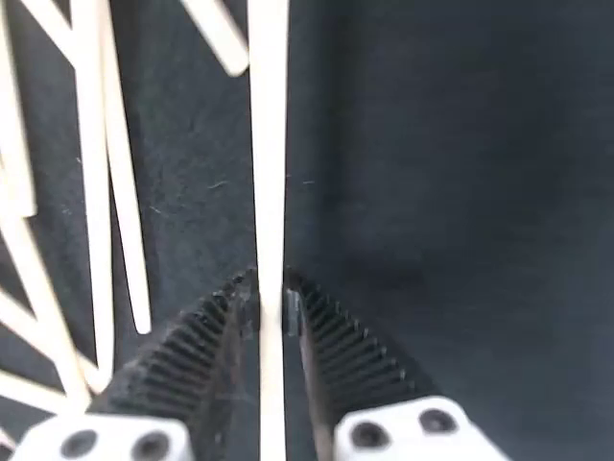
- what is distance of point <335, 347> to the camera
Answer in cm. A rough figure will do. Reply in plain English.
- In this image, the depth of point <335, 347> is roughly 10 cm.
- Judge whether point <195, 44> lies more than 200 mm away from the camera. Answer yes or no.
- no
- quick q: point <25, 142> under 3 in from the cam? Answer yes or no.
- no
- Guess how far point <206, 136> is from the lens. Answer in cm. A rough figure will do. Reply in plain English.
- The distance from the camera to point <206, 136> is 13 cm.
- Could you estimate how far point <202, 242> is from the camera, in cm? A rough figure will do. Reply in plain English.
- Point <202, 242> lies at roughly 14 cm from the camera.
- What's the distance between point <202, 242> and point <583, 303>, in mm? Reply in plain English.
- The Euclidean distance from point <202, 242> to point <583, 303> measures 145 mm.
